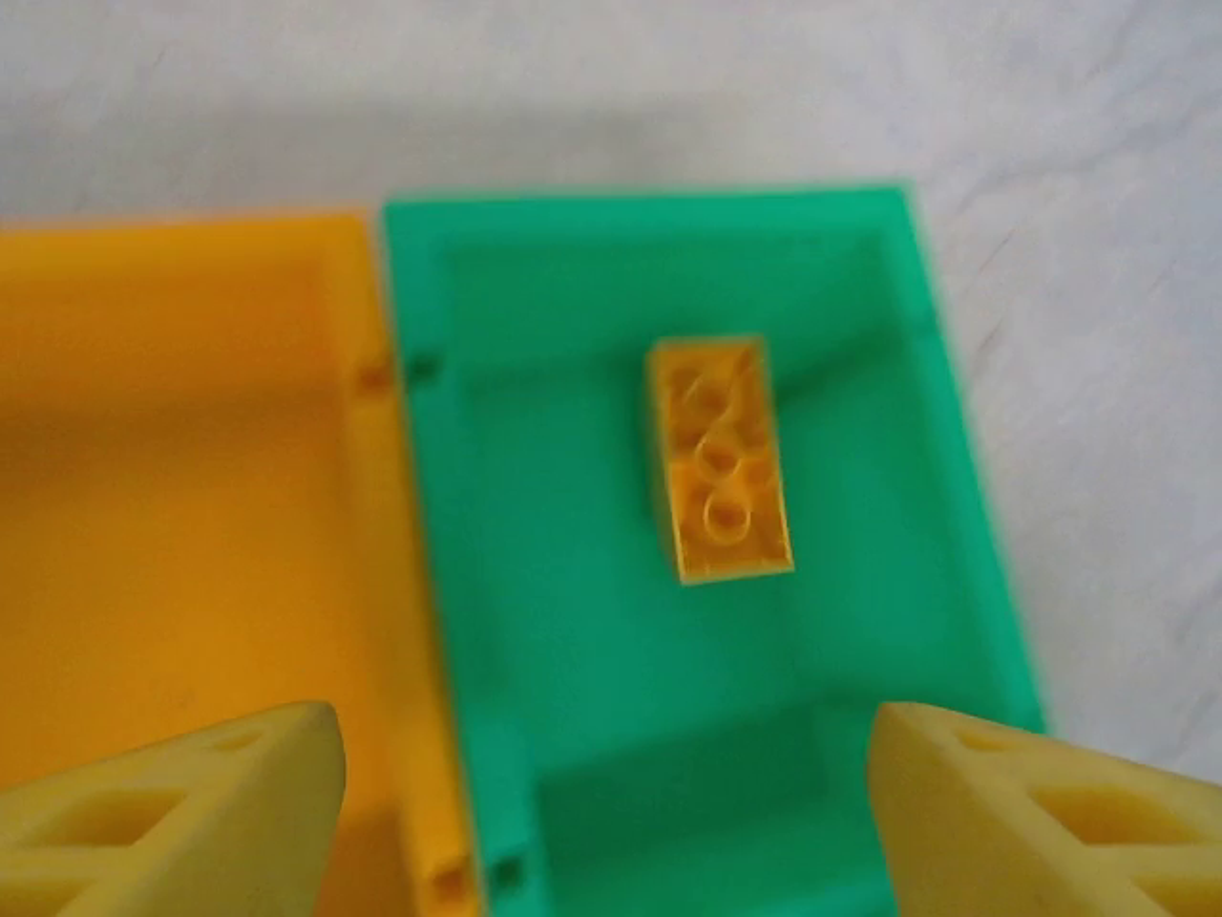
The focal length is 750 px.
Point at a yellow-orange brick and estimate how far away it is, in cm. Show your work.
Position in the image: (720, 459)
Edge pixels: (703, 339), (735, 577)
Size in the image = sqrt((735 - 703)**2 + (577 - 339)**2) = 240 px
True size ~ 6.6 cm
Distance = focal length * true size / size in the image = 750 * 6.6 / 240 = 20.6 cm
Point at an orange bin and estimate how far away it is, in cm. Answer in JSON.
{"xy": [191, 442], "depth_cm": 19.5}
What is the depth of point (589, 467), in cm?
22.1
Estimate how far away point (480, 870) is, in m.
0.12
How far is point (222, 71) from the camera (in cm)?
21.8
